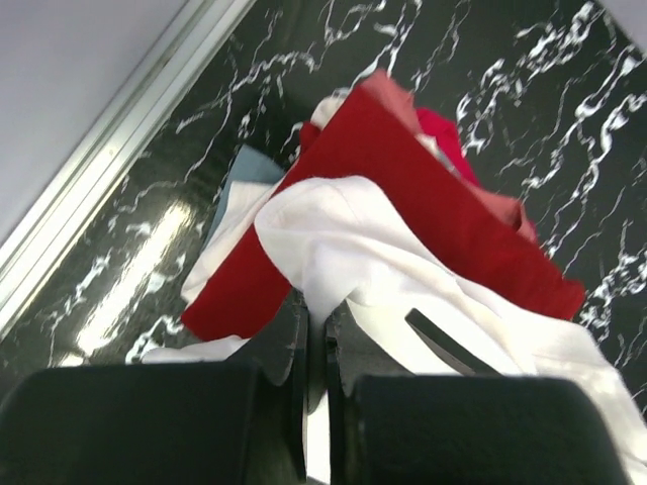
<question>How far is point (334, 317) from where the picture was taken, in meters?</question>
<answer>approx. 0.112 meters</answer>
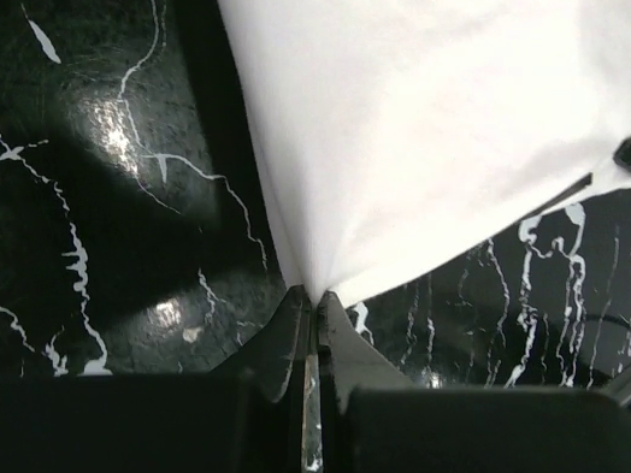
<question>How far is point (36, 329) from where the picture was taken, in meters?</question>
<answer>approx. 0.133 meters</answer>
